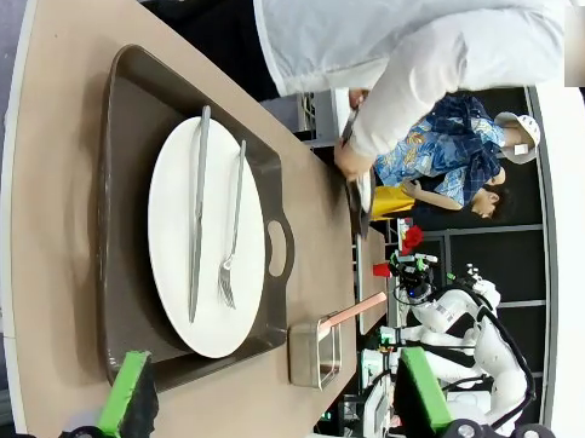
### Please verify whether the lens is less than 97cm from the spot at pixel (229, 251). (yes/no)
Yes.

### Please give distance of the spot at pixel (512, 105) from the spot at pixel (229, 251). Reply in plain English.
Looks like 478cm.

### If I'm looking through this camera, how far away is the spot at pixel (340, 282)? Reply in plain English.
That's 116cm.

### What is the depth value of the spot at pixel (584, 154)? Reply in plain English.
Close to 391cm.

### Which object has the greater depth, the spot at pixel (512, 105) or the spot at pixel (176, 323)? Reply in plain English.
The more distant is the spot at pixel (512, 105).

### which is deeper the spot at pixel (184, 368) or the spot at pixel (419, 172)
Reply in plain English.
The spot at pixel (419, 172), I'd say.

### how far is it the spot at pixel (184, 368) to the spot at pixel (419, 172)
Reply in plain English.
Looks like 185cm.

